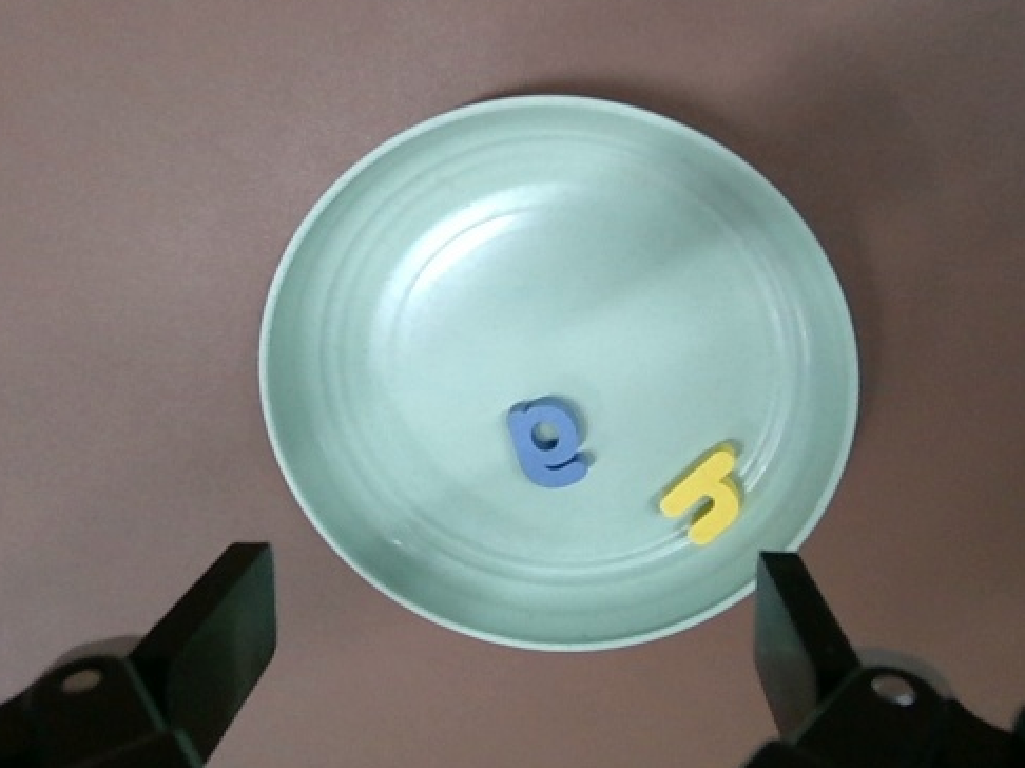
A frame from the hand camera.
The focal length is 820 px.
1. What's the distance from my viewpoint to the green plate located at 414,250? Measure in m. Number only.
0.282
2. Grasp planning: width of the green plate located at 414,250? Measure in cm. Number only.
19.7
